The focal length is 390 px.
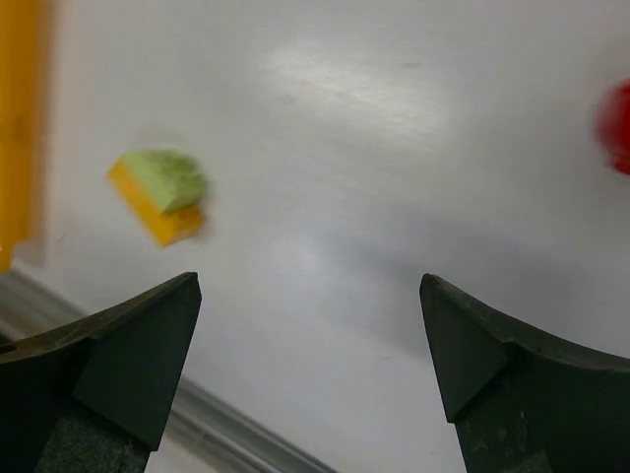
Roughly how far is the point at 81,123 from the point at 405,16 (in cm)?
24.7

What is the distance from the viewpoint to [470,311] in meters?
0.10

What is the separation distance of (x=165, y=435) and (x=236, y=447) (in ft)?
0.24

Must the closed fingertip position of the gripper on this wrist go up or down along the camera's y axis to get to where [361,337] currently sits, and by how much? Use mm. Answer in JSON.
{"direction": "down", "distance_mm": 50}

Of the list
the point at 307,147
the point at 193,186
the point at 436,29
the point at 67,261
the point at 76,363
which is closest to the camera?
the point at 76,363

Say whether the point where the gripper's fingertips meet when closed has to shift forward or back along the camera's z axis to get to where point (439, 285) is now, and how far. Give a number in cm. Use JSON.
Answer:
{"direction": "back", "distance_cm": 2.2}

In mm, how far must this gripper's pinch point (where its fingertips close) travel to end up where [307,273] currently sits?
110

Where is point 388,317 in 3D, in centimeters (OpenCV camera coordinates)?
(4.1, 5.4, 24.7)

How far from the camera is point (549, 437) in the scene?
0.213 feet

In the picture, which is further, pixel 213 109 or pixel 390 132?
pixel 213 109

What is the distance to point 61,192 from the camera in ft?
1.04

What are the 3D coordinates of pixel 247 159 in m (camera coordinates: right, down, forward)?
(-0.050, -0.049, 0.253)

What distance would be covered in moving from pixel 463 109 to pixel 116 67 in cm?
23.5

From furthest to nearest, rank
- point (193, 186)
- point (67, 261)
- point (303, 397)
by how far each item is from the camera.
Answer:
point (67, 261), point (303, 397), point (193, 186)

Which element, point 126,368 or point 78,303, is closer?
point 126,368

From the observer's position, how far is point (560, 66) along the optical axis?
7.30 inches

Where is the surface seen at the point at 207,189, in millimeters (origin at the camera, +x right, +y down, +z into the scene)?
(-81, -31, 269)

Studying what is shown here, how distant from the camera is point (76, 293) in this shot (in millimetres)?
341

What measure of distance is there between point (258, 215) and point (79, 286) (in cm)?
19.7

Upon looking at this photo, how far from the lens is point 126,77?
269 mm

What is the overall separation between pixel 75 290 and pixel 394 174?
29.9cm

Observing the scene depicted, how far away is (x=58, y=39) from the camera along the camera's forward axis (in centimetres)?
28.0

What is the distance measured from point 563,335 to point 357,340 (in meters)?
0.12

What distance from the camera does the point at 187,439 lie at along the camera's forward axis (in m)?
0.35

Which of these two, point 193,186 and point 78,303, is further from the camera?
point 78,303

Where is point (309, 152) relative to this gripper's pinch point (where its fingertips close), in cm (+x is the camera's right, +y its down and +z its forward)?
(-0.3, -6.9, 8.9)

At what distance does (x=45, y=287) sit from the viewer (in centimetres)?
35.3
